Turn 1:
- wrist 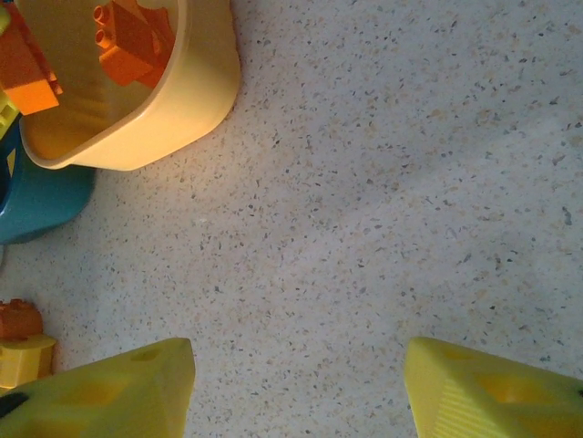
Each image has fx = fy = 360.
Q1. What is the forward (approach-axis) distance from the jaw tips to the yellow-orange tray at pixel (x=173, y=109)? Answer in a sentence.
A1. The along-axis distance from the fingertips to the yellow-orange tray at pixel (x=173, y=109) works out to 13.4 cm.

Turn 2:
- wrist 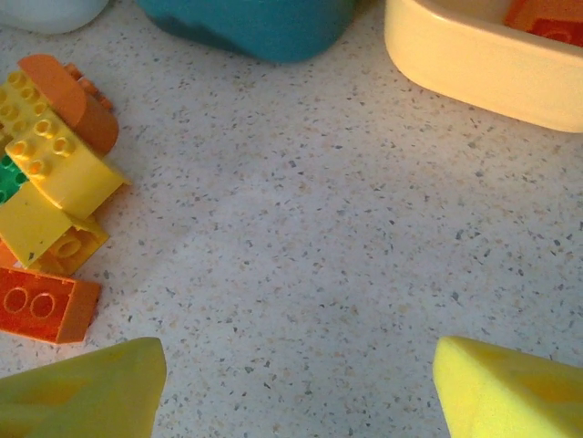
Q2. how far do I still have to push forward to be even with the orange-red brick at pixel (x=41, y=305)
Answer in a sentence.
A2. Moving straight along its axis, the tool tip reaches the level of the orange-red brick at pixel (x=41, y=305) after 7.4 cm.

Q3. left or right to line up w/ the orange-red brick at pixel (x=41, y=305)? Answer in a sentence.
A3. To grasp the orange-red brick at pixel (x=41, y=305), the jaws have to slide left.

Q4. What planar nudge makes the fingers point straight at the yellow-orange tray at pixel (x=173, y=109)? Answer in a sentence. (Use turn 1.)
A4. In its own frame, the gripper should go toward the yellow-orange tray at pixel (x=173, y=109) by 6.8 cm to the left and 4.1 cm up.

